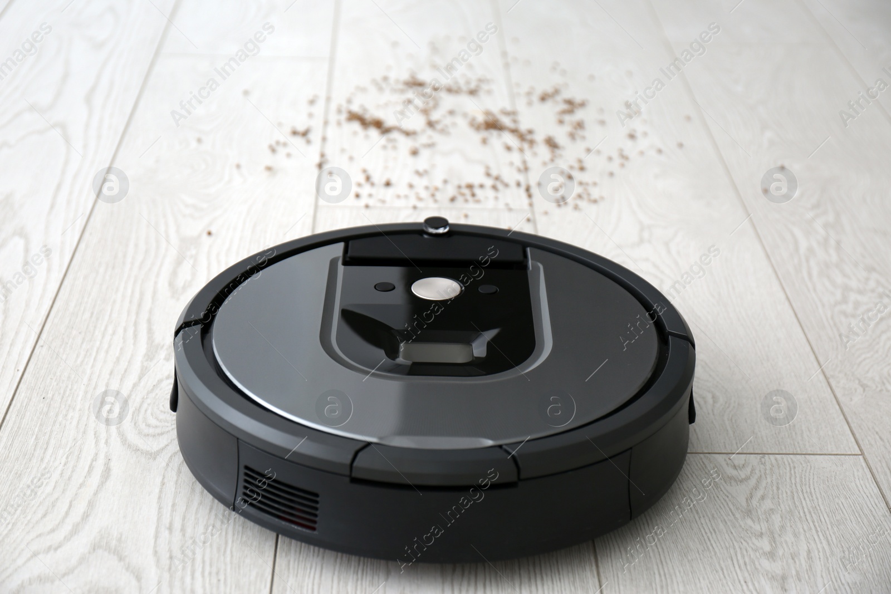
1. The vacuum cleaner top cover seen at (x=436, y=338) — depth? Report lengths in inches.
About 33.4 in
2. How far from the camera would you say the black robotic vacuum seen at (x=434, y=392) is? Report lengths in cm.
About 78.3 cm
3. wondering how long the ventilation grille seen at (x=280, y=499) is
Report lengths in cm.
About 5.3 cm
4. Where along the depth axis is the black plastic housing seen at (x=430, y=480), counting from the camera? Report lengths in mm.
About 734 mm
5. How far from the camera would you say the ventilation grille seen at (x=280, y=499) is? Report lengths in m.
About 0.771 m
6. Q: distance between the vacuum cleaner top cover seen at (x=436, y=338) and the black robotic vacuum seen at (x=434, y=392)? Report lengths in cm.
About 7.3 cm
